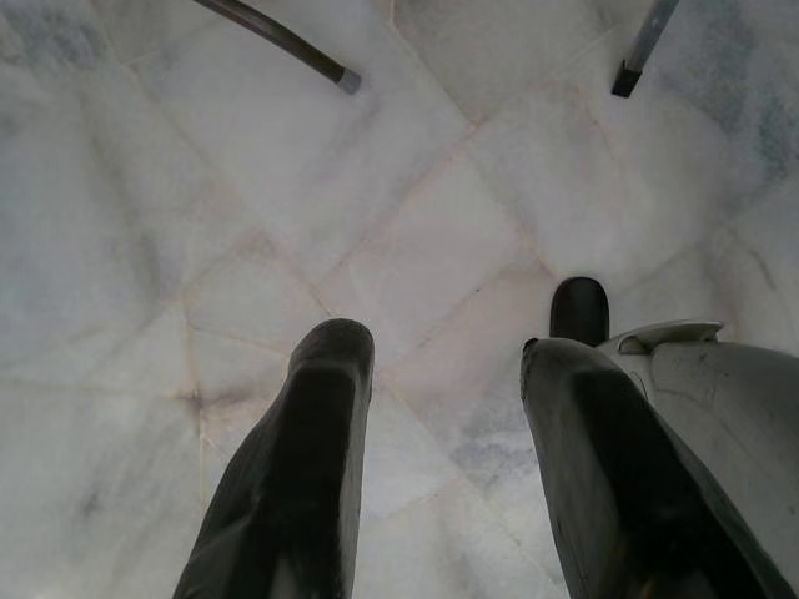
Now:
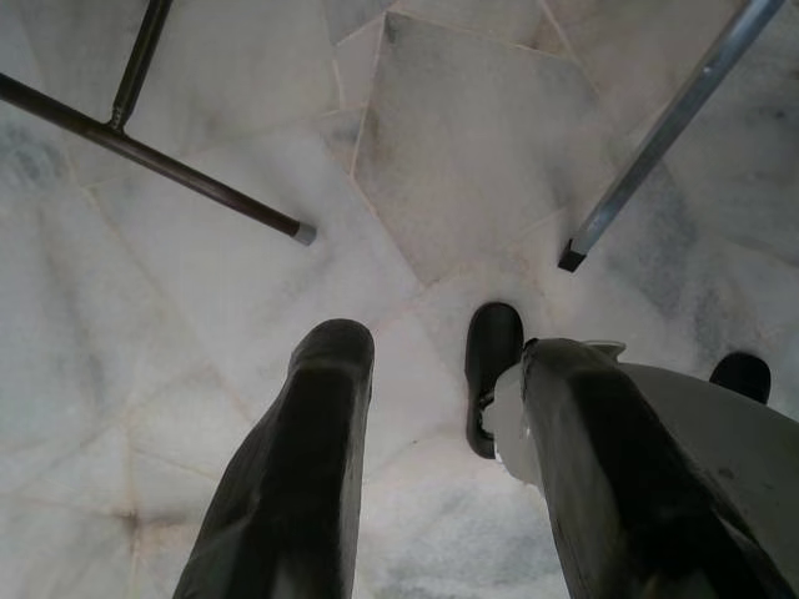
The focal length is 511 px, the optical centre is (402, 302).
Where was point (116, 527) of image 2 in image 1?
[181, 409]
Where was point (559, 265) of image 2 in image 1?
[613, 91]
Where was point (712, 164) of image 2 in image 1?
out of view
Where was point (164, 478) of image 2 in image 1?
[224, 354]
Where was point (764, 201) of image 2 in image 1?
out of view
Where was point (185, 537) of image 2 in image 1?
[250, 413]
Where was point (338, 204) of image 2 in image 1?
[380, 51]
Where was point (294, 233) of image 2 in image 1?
[338, 79]
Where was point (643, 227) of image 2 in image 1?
[696, 41]
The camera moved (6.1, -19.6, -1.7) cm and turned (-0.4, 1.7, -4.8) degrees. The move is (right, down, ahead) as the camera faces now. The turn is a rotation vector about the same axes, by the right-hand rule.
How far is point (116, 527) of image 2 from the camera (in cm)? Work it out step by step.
In image 1: (181, 409)
Lens distortion: small
Corrected for the turn = (181, 409) rotated by (0.4, -1.7, 4.8) degrees = (155, 387)
Parallax in y = 387 - 527 = -140 px
Pixels from centre = 387 - 302 = 85 px
Depth = (focal length × move down - pixels from centre × move ahead) / parallax = (511 × (-19.6) - 85 × (-1.7)) / (-140) = (-10015.6 - (-144.5)) / (-140) = -9871.1 / (-140) = 70.5 cm
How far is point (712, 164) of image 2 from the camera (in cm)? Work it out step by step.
In image 1: out of view, so can't triangulate
Depth by eye ≈ 62.8 cm
